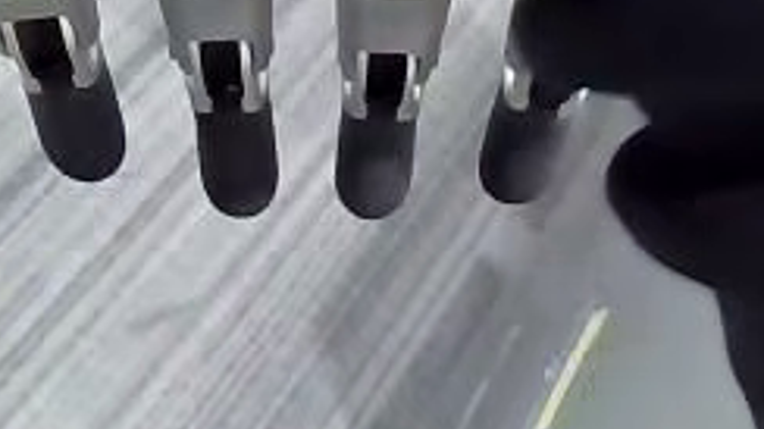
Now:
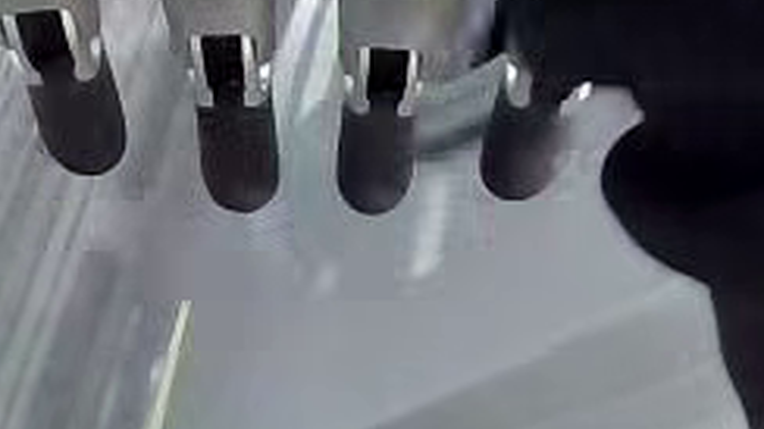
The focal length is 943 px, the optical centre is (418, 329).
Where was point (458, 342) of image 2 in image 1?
out of view
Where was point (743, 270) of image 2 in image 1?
on the gripper
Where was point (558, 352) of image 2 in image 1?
out of view
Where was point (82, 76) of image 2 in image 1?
on the gripper
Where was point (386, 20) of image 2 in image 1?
on the gripper
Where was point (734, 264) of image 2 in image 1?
on the gripper
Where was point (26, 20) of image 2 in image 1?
on the gripper
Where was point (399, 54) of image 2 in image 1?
on the gripper
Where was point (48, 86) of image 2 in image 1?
on the gripper
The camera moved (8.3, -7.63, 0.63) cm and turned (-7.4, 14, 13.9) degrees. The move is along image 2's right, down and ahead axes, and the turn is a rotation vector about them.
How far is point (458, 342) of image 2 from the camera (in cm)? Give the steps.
Match in image 1: out of view, so can't triangulate
Depth by eye: about 30.4 cm
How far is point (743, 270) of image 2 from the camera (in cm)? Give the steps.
Match in image 1: it moves with the camera, so can't triangulate
Depth by eye: about 6.5 cm
